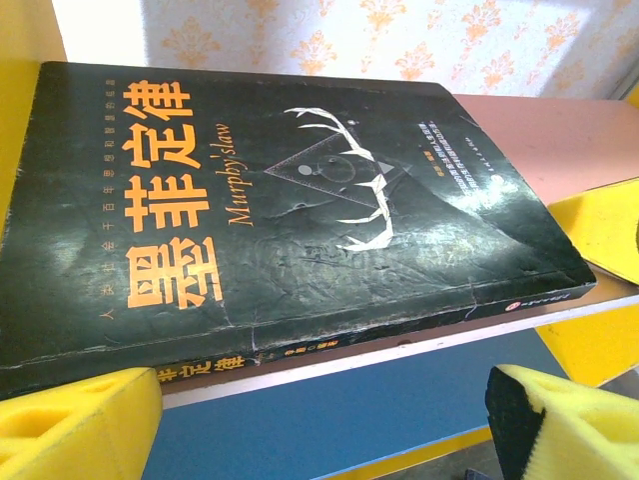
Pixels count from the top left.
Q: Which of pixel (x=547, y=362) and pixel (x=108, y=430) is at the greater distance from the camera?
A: pixel (x=547, y=362)
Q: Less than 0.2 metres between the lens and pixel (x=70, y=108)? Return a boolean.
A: true
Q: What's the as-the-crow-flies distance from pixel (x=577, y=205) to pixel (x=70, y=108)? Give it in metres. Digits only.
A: 0.23
